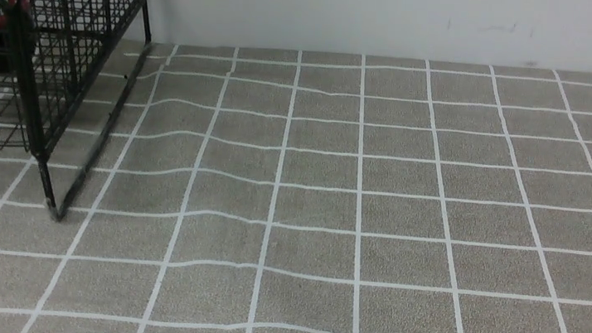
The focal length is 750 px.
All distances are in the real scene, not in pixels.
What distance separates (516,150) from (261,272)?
0.205 meters

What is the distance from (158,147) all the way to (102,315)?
0.479 ft

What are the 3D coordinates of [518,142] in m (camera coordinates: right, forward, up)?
(0.146, 0.493, 0.015)

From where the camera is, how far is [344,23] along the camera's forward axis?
580mm

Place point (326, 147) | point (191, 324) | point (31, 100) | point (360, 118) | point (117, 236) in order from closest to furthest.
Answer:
point (191, 324)
point (31, 100)
point (117, 236)
point (326, 147)
point (360, 118)

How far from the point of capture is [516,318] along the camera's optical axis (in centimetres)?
35.5

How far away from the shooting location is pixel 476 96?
0.544 meters

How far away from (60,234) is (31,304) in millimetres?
51

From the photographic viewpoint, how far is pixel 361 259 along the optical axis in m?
0.387

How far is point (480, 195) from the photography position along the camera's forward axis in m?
0.439

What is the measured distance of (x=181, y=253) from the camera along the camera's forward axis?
0.383 meters

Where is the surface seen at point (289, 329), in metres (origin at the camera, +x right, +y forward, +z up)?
(-0.003, 0.342, -0.075)

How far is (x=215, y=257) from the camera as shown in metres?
0.382

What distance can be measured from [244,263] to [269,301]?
0.100 ft

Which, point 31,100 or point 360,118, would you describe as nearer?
point 31,100

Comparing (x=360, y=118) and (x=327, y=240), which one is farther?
(x=360, y=118)

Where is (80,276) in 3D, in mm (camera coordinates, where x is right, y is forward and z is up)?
(-104, 365, -53)

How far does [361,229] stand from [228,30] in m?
0.246

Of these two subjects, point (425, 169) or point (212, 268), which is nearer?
point (212, 268)

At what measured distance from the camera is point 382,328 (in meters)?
0.346

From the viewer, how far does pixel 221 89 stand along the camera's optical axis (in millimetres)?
531

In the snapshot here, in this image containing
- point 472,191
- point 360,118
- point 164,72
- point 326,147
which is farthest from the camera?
point 164,72

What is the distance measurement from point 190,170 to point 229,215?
5.1 cm
